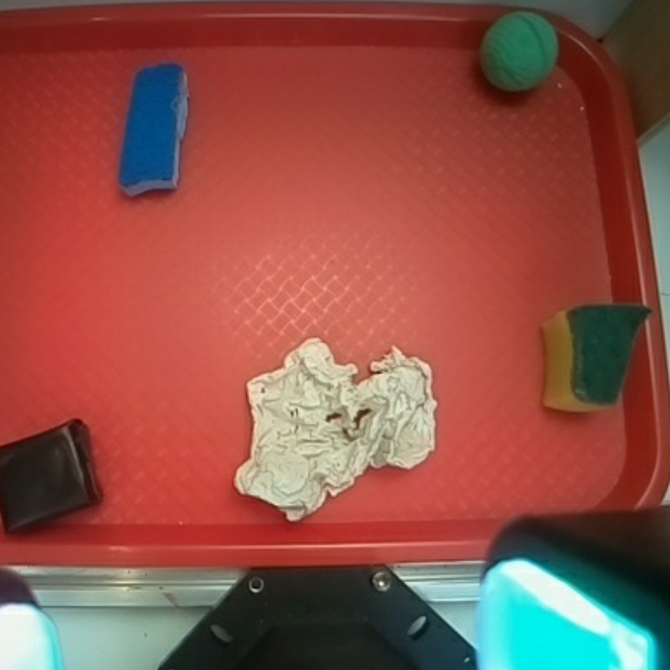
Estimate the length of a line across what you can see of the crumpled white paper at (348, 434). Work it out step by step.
Real size ≈ 8.5 cm
Endpoints: (254, 422), (436, 446)
Apparent size = √((436 − 254)² + (446 − 422)²) = 184 px
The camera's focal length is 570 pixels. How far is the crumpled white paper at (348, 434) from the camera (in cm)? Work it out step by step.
Depth = focal length × real size / apparent size = 570 × 8.5 / 184 = 26.3 cm
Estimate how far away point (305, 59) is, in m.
0.300
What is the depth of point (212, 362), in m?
0.279
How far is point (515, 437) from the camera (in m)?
0.275
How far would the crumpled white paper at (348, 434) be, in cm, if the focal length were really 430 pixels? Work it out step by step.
Depth = focal length × real size / apparent size = 430 × 8.5 / 184 = 19.9 cm
